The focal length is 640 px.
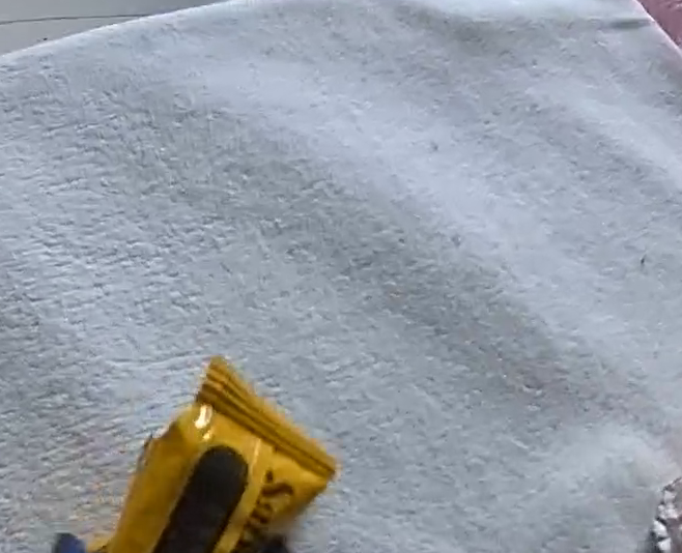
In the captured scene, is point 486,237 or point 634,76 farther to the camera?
point 634,76

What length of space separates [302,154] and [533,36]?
0.144m

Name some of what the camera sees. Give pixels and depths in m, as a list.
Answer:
- thin wrapper [215,530]: 0.097 m
- desk [75,209]: 0.167 m

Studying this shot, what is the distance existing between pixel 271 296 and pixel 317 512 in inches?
2.26

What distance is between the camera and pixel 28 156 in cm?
17.3

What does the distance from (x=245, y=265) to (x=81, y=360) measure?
51 millimetres

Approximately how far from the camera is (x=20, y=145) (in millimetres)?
175

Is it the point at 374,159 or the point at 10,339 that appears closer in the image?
the point at 10,339

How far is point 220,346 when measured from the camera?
0.156 m

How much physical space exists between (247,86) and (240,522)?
0.497 feet

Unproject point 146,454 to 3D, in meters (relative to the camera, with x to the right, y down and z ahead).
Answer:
(-0.033, 0.030, 0.102)

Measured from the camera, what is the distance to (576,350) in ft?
0.609

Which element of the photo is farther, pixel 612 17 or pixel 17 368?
pixel 612 17

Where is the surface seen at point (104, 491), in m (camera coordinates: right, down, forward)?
(-0.052, 0.048, 0.130)

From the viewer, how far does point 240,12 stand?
229 mm

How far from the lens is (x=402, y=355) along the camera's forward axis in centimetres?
16.9

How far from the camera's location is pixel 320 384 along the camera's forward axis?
15.8cm

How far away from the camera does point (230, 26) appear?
22.3 cm
